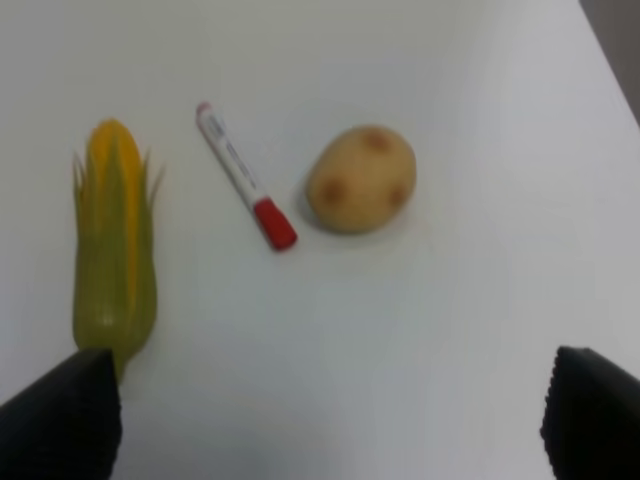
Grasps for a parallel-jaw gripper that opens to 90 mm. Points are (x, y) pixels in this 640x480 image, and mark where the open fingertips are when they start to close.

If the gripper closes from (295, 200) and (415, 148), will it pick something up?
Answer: Yes

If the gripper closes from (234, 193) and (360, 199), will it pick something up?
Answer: No

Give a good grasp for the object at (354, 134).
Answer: [[294, 191], [430, 178]]

